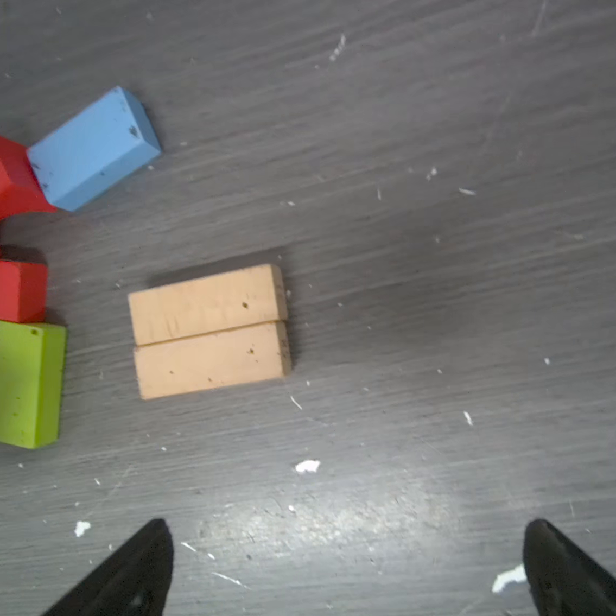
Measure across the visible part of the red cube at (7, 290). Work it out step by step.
Physical size ≈ 3.0 cm
Edges: (5, 321), (10, 261)
Size in pixels = √((10 - 5)² + (321 - 261)²) = 60 px
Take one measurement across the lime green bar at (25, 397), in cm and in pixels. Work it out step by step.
Physical size ≈ 6.3 cm
Edges: (22, 447), (30, 324)
Size in pixels = √((30 - 22)² + (447 - 324)²) = 123 px
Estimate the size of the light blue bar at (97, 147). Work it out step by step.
Physical size ≈ 6.5 cm
Edges: (40, 186), (146, 115)
Size in pixels = √((146 - 40)² + (186 - 115)²) = 128 px
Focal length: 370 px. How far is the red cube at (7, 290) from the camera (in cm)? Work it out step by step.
Distance = focal length · physical size / size in pixels = 370 · 3.0 / 60 = 18.5 cm
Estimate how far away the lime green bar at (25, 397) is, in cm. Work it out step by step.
Distance = focal length · physical size / size in pixels = 370 · 6.3 / 123 = 19.0 cm
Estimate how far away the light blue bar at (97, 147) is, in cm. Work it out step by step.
Distance = focal length · physical size / size in pixels = 370 · 6.5 / 128 = 18.8 cm
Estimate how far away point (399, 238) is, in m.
0.169
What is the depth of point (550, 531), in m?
0.083
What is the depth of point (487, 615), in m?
0.170
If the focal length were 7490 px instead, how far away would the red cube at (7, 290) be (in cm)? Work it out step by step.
Distance = focal length · physical size / size in pixels = 7490 · 3.0 / 60 = 374.5 cm
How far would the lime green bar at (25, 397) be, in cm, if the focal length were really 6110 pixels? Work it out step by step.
Distance = focal length · physical size / size in pixels = 6110 · 6.3 / 123 = 313.0 cm
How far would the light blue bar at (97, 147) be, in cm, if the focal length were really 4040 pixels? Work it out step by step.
Distance = focal length · physical size / size in pixels = 4040 · 6.5 / 128 = 205.2 cm
